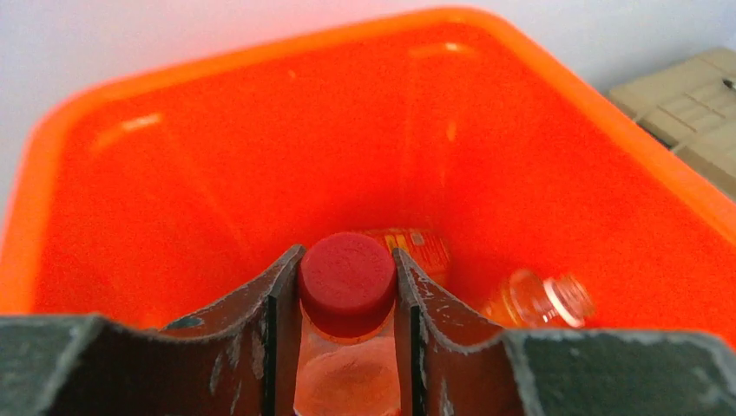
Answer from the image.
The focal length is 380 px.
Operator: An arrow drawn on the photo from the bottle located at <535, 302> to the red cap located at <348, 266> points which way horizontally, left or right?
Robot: Left
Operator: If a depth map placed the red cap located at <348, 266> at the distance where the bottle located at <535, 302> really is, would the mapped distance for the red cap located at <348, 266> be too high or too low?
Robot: Too high
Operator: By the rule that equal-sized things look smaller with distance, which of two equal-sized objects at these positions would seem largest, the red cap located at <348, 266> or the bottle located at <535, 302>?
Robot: The red cap
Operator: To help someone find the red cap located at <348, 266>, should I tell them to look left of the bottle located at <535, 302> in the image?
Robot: Yes
